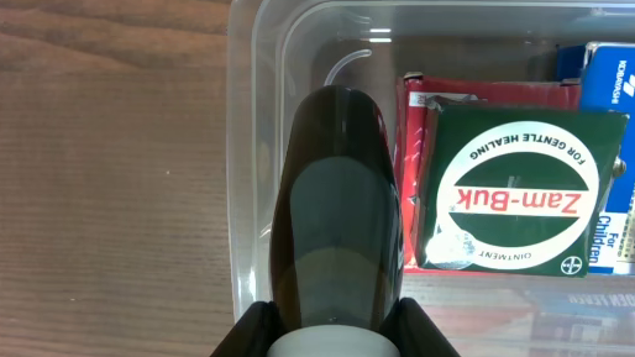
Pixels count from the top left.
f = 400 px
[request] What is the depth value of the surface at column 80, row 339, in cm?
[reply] 24 centimetres
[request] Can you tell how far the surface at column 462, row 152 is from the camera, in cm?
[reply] 13 centimetres
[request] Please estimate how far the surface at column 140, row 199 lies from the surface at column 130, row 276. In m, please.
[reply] 0.05 metres
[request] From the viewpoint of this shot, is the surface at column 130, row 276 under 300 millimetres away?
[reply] yes
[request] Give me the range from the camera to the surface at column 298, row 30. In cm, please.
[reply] 20 centimetres
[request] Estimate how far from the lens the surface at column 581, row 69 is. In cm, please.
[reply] 16 centimetres
